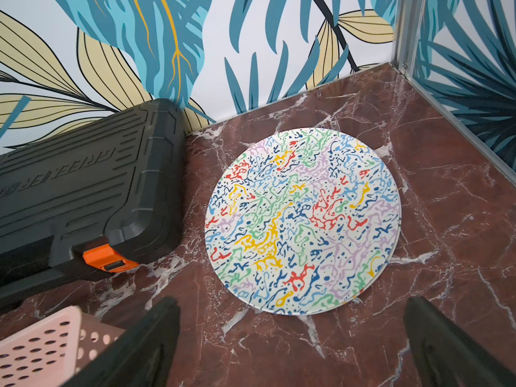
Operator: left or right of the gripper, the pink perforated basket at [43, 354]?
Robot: left
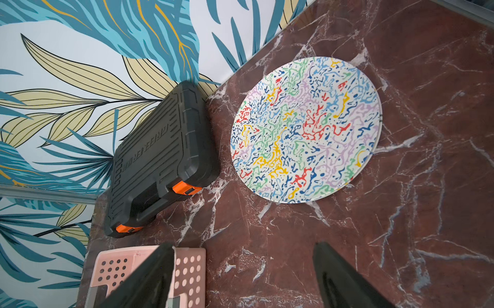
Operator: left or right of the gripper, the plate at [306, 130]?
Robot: right
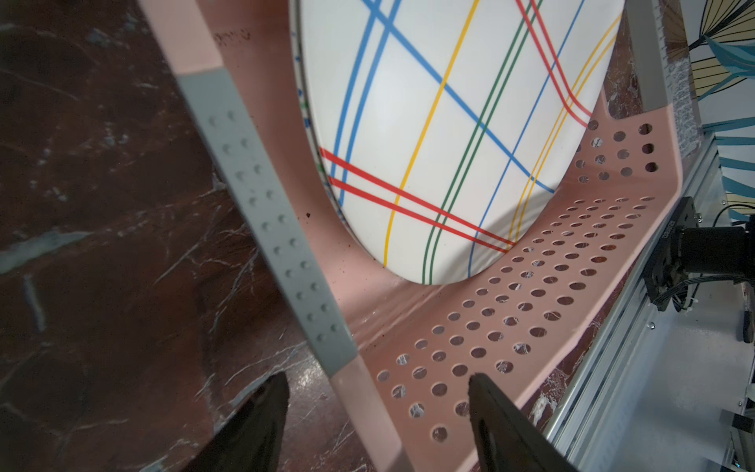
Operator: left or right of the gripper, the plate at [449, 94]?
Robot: right
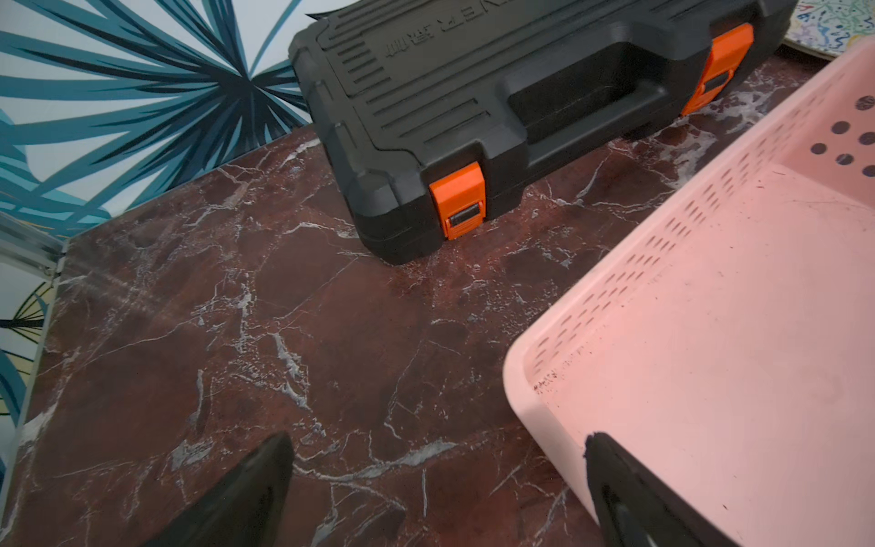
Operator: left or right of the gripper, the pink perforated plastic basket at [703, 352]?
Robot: right
